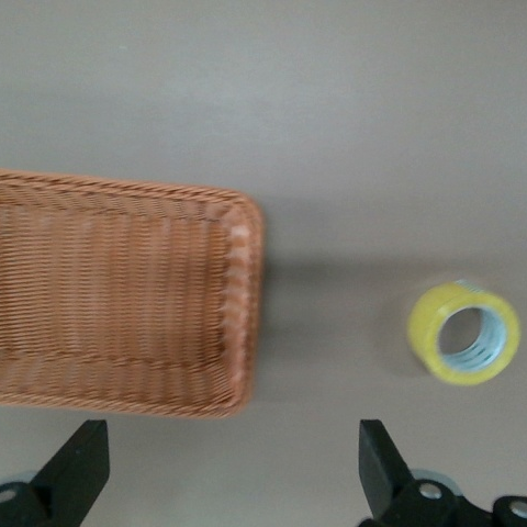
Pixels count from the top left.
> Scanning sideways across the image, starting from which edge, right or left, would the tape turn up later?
left
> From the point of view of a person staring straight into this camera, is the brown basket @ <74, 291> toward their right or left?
right
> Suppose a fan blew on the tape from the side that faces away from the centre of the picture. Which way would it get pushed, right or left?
left
